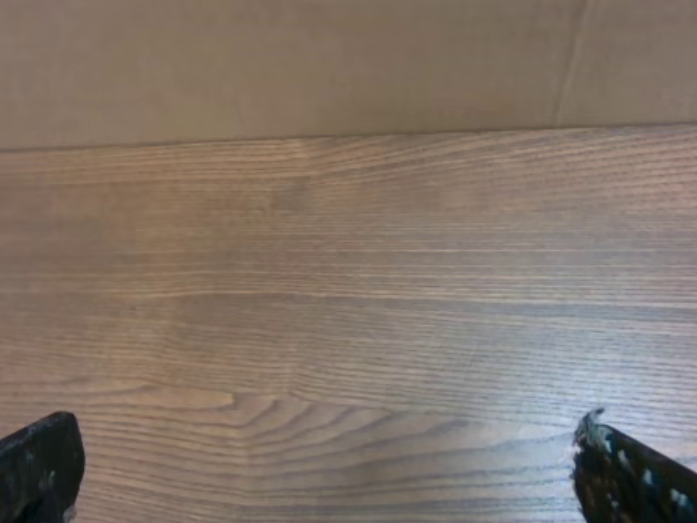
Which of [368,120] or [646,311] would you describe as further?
[368,120]

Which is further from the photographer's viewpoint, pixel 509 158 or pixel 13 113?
pixel 13 113

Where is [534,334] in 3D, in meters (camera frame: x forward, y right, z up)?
(0.385, 0.140, -0.055)

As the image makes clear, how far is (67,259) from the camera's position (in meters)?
0.52

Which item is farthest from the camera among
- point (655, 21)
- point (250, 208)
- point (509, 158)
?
point (250, 208)

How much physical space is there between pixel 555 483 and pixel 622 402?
7.3 cm

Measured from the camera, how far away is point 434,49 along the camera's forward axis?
391 mm

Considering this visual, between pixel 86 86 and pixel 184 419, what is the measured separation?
1.082 feet

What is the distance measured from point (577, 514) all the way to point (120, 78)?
512 mm

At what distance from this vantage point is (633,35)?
359 mm

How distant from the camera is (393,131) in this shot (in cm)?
48.5

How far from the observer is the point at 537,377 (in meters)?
0.37

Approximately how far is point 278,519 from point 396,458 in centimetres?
9.9

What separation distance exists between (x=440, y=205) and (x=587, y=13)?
176 millimetres

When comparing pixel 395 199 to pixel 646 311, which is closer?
pixel 646 311

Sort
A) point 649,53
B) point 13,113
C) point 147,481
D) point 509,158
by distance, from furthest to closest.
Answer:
point 13,113 > point 509,158 > point 147,481 > point 649,53

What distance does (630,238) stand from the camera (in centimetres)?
39.8

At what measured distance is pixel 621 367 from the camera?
36.2 centimetres

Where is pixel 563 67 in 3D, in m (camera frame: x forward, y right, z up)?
(0.392, 0.165, 0.148)

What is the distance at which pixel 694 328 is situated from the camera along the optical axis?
1.188 ft

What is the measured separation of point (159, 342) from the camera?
1.488 ft

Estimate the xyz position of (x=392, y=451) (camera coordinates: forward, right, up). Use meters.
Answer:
(0.374, 0.032, -0.141)

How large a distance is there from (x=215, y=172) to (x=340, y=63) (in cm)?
18.0
